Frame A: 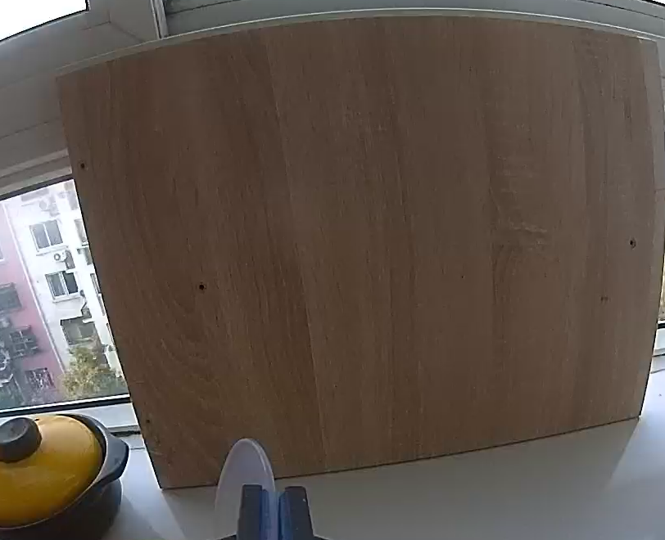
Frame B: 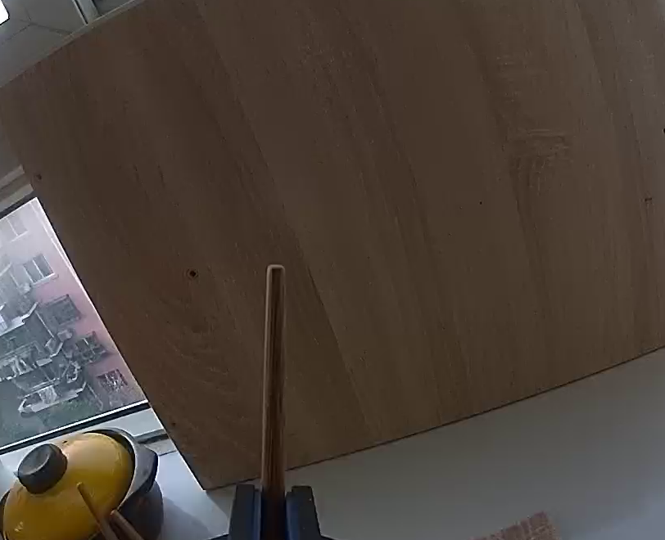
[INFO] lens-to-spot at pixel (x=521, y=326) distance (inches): 15.8
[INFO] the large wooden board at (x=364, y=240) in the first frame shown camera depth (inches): 16.3
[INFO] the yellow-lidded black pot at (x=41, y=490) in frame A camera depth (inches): 13.6
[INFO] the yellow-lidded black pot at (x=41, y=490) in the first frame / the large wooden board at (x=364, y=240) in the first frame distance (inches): 13.8
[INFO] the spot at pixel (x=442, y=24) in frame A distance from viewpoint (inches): 14.8
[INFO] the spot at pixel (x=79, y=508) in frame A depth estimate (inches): 13.8
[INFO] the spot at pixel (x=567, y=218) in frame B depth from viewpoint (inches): 14.7
